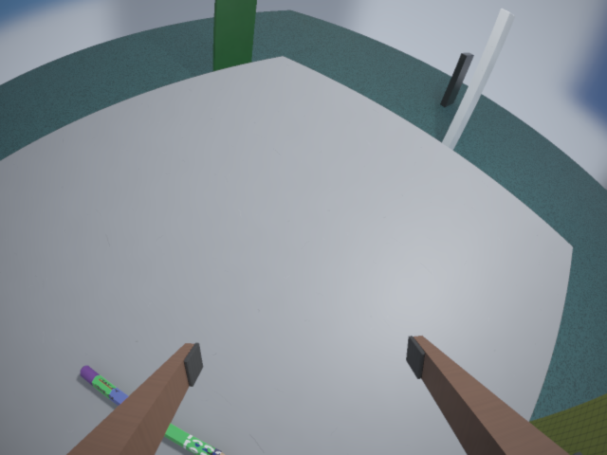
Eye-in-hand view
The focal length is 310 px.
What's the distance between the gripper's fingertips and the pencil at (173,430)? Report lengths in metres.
approx. 0.104 metres

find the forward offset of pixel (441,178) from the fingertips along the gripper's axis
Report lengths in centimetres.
approx. 24.1 centimetres

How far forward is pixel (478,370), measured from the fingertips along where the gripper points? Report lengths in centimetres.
approx. 7.7 centimetres

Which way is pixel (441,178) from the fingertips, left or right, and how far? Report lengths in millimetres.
right by 167 millimetres

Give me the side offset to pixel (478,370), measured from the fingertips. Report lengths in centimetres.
right by 13.5 centimetres

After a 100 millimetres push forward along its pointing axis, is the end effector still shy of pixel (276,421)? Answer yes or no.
no

